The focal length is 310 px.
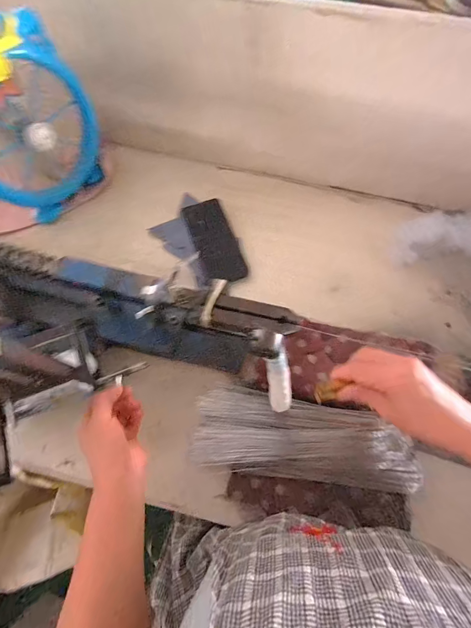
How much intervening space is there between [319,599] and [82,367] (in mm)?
324

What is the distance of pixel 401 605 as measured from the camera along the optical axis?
0.676 ft

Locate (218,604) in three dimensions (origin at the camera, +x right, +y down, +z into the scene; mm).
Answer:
(-12, 207, 218)

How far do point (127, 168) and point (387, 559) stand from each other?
2.280 feet

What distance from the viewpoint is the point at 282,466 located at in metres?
0.43

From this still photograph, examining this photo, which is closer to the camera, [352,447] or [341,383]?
[341,383]

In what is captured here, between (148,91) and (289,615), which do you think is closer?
(289,615)

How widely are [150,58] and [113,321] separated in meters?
0.43

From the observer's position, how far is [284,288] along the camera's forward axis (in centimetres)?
55.4

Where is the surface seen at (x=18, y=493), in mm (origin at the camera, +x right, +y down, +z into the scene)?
(-390, 322, 552)

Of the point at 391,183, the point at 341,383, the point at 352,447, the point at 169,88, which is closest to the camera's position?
the point at 341,383

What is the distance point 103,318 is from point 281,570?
1.239 feet

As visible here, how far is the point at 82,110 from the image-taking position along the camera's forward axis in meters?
0.53

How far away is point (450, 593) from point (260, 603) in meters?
0.14

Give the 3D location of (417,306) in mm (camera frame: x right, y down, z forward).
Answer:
(319, -13, 538)

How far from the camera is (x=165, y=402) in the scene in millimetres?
470

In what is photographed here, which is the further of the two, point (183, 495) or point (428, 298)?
point (428, 298)

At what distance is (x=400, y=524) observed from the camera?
40.4cm

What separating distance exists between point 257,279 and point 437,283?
0.32 m

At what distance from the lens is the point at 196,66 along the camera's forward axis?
49.4cm

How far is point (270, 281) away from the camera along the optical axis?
1.826 feet

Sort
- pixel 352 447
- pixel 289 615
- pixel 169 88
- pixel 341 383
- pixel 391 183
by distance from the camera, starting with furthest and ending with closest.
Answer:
pixel 391 183 → pixel 169 88 → pixel 352 447 → pixel 341 383 → pixel 289 615

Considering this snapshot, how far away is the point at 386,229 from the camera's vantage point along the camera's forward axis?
55.6 cm
